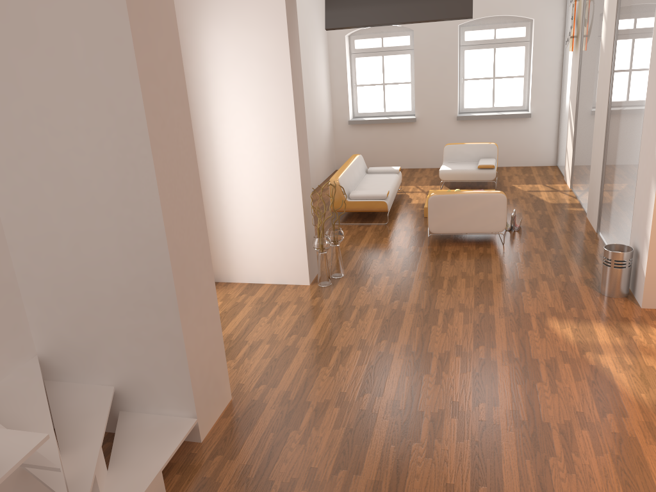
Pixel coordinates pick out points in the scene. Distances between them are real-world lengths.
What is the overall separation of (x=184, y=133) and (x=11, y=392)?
1.85m

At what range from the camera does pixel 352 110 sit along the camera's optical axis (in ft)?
38.1

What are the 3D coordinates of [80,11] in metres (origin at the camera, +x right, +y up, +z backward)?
(-1.27, 1.21, -2.92)

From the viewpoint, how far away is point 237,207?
5.98 metres

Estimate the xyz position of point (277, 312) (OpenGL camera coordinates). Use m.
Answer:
(-0.49, -0.64, -5.50)

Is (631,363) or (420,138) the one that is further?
(420,138)

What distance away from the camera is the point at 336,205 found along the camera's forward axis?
800 centimetres

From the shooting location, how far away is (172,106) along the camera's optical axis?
3.29 meters

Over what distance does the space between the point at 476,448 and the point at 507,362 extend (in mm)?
1070

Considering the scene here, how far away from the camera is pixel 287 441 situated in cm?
366

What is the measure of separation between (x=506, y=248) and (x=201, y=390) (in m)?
4.30

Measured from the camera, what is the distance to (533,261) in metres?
6.29

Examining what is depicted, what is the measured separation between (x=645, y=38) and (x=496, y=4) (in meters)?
5.46

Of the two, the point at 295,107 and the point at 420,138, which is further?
the point at 420,138

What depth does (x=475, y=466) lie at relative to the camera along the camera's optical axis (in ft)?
11.0

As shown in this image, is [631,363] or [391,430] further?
[631,363]

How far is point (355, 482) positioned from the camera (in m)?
3.28

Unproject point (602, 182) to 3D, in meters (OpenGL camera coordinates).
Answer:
(3.27, 0.75, -6.77)

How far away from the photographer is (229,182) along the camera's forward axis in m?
5.91

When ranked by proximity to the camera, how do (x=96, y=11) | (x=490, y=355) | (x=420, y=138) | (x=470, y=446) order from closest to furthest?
(x=96, y=11) < (x=470, y=446) < (x=490, y=355) < (x=420, y=138)

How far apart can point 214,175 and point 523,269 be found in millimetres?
3418

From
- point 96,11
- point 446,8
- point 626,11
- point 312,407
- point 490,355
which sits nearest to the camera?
point 96,11

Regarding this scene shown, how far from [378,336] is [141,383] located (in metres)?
2.06
